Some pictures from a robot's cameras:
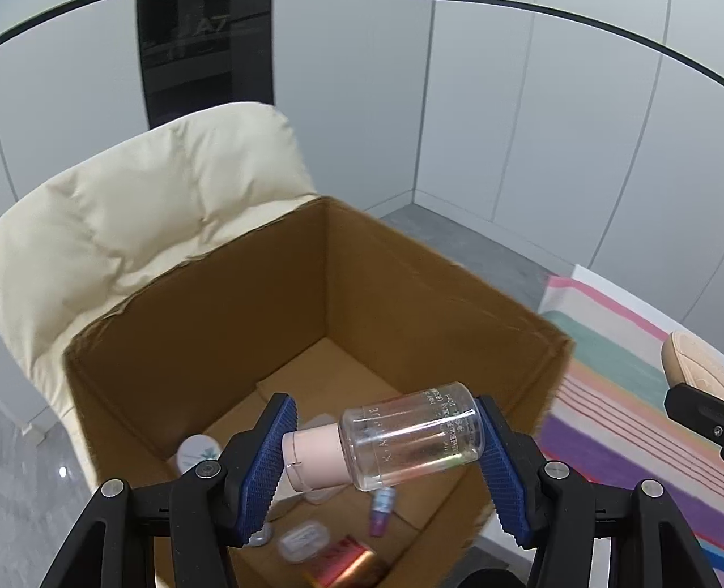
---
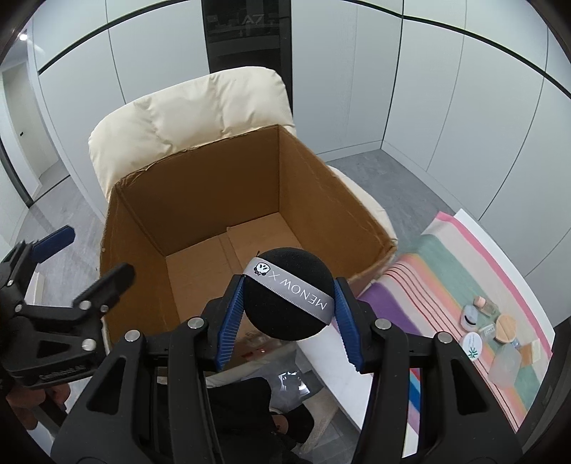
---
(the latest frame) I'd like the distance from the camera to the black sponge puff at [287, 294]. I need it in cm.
10.5
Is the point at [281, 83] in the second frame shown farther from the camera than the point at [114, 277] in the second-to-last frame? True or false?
true
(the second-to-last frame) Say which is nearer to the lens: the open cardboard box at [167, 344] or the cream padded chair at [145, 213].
open cardboard box
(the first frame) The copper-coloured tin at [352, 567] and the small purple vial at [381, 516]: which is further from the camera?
small purple vial
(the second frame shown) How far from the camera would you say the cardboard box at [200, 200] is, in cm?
37.2
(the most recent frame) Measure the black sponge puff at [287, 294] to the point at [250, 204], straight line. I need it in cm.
35.5
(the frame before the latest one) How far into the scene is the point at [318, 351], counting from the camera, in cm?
46.6
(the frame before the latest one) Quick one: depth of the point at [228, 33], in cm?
65.5
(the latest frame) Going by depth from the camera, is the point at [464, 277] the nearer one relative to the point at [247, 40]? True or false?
true
